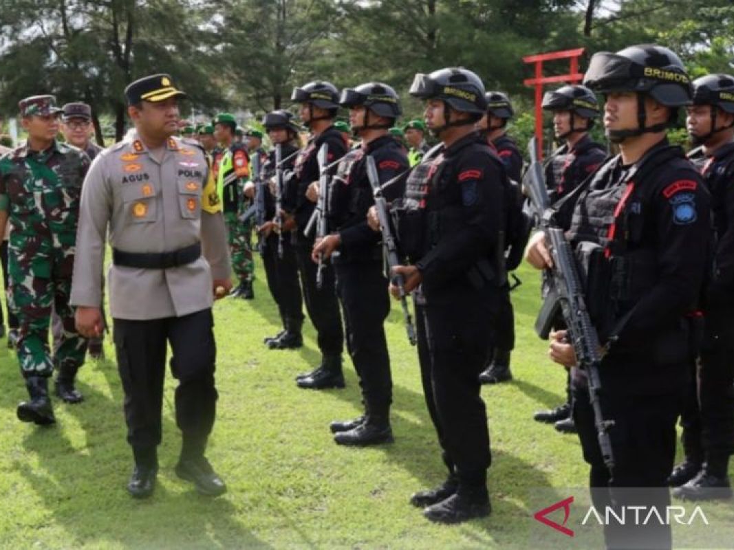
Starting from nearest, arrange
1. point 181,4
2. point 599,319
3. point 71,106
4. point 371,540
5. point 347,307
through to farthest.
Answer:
point 599,319, point 371,540, point 347,307, point 71,106, point 181,4

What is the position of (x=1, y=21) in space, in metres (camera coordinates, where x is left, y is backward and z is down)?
(11.85, -26.98, -8.21)

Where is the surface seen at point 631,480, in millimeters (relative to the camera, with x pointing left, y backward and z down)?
(-1019, -3218, 790)

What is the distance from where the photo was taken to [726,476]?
4732 mm

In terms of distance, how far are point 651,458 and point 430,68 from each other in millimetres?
20139

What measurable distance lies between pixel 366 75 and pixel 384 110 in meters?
20.0

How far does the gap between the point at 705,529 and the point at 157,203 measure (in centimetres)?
338

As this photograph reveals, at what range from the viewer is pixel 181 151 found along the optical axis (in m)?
4.71

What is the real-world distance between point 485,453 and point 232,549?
1.37 meters

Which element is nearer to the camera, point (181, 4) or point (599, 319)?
point (599, 319)

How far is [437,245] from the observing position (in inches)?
165

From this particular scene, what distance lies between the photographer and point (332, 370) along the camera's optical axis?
7.07 metres

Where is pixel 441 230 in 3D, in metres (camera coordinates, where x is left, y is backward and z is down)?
(-0.38, -4.23, -0.22)

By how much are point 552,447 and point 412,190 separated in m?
2.16

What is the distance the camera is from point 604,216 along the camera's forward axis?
10.6 ft

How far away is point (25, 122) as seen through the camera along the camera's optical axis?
6.04 metres

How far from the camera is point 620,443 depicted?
319cm

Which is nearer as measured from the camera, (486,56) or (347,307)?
(347,307)

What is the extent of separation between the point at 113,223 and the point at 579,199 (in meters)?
2.56

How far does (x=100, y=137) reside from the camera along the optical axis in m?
27.5

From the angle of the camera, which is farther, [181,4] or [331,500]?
[181,4]

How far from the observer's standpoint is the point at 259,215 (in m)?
9.13

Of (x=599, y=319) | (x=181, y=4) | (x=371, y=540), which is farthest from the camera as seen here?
(x=181, y=4)
